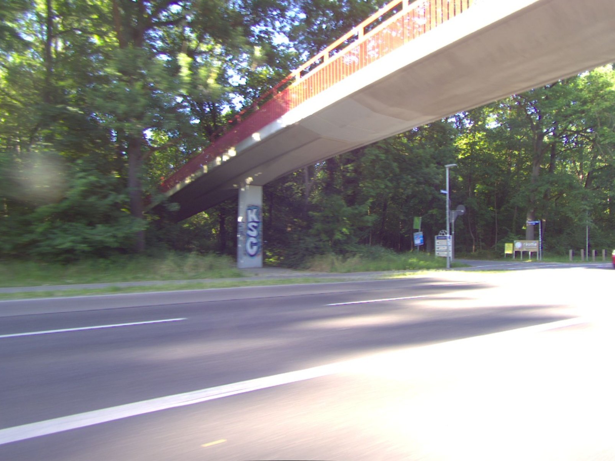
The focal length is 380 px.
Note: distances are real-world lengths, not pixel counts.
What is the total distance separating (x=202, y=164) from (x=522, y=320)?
1630 cm

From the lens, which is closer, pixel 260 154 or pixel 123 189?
pixel 123 189

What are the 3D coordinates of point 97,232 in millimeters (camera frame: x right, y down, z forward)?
(-7643, 55, 13400)

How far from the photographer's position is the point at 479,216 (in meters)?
35.7

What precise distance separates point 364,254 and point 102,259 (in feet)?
39.6

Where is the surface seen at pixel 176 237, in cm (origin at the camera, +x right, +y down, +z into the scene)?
(-720, 37, 2045)

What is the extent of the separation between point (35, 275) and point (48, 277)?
667mm

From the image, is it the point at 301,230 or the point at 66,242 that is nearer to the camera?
the point at 66,242

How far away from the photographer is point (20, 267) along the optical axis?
1203 cm

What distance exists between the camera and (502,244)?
33.2 meters

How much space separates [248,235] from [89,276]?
8.39m

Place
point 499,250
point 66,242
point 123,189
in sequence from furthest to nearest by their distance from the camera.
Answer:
point 499,250
point 123,189
point 66,242

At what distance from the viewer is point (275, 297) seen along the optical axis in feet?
27.1

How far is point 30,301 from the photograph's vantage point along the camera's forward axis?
7.05m

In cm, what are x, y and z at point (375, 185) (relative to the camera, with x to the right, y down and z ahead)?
(408, -261, 2305)

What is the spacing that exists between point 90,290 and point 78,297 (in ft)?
3.31

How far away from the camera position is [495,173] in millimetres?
35671

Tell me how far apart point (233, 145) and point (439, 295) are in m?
10.9

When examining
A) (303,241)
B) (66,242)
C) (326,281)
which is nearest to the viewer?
(326,281)

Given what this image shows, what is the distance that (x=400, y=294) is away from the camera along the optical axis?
9170 millimetres

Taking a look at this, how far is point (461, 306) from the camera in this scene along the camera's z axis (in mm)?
7893

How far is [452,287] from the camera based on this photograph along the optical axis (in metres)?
10.4

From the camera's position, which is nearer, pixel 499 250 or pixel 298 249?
pixel 298 249
